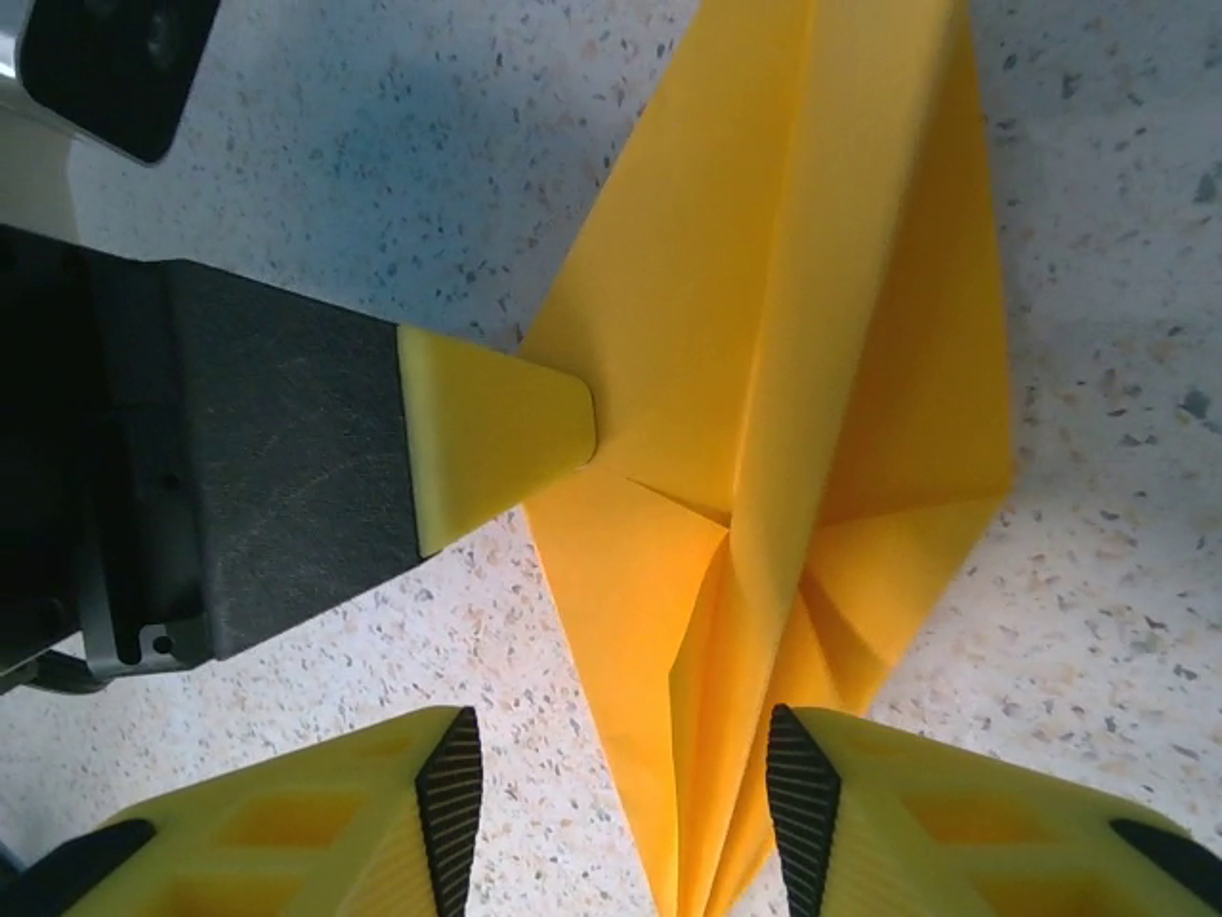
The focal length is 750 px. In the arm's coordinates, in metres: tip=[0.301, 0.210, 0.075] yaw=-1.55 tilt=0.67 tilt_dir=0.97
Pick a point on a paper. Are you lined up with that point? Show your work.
Paper: at (774, 306)
Spot straight below the gripper: (743, 658)
Gap right in the picture ≈ -0.002 m
Gap up in the picture ≈ 0.059 m
Picture right, in the arm's axes = (cos(yaw), sin(yaw)) = (cos(-1.55), sin(-1.55)) = (0.021, -1.000)
Picture up, in the arm's axes = (-sin(yaw), cos(yaw)) = (1.000, 0.021)
Move = gap right * picture right + gap up * picture up = -0.002 * (0.021, -1.000) + 0.059 * (1.000, 0.021) = (0.059, 0.003) m
Goal = tip + move = (0.301, 0.210) + (0.059, 0.003) = (0.360, 0.213) m
Distance to move = sqrt(0.059^2 + 0.003^2) = 0.059 m
Lined up (within 0.02 m)? 0.059 >= 0.02, so no
